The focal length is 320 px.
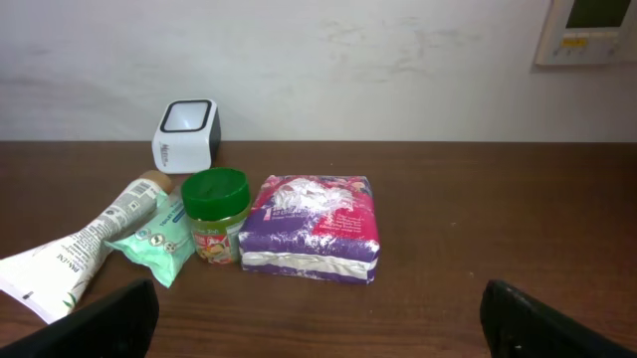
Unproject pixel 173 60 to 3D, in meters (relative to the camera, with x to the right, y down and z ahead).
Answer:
(-0.254, -0.211, 0.574)

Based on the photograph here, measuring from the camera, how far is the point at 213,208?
30.3 cm

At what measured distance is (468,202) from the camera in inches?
17.25

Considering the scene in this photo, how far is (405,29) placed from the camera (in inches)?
20.84

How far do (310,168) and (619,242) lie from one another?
0.401m

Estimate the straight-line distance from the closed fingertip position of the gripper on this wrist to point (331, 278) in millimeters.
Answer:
230

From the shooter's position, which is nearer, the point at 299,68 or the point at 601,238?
the point at 601,238

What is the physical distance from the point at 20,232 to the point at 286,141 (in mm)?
413

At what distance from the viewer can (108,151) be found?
1.991ft

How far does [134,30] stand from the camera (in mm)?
553

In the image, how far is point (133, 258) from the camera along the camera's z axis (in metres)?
0.311

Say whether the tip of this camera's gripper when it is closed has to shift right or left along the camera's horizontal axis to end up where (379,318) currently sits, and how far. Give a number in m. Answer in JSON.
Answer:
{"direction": "right", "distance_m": 0.056}

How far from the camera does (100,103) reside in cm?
62.3

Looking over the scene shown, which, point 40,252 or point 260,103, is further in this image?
point 260,103

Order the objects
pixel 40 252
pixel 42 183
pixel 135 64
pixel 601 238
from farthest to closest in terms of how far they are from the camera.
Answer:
pixel 135 64 → pixel 42 183 → pixel 601 238 → pixel 40 252

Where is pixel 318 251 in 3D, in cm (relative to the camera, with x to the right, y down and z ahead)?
(0.3, 6.8, 29.8)

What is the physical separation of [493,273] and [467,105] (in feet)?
1.183

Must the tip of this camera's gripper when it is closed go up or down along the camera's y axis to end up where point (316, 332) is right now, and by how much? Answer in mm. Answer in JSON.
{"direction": "down", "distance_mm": 96}

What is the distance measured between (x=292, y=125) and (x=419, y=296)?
0.412 meters

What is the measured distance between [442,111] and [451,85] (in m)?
0.050

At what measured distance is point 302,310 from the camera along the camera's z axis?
0.291 metres

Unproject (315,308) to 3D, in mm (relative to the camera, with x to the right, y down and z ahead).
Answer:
(-1, 119, 293)

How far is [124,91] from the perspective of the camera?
60.9cm

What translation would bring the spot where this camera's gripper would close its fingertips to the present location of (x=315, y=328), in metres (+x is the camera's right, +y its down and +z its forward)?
(0.000, 0.094, 0.180)

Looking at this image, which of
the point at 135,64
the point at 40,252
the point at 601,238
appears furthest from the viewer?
the point at 135,64

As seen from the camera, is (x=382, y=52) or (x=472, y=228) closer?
(x=472, y=228)

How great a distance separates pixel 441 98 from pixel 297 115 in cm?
26.6
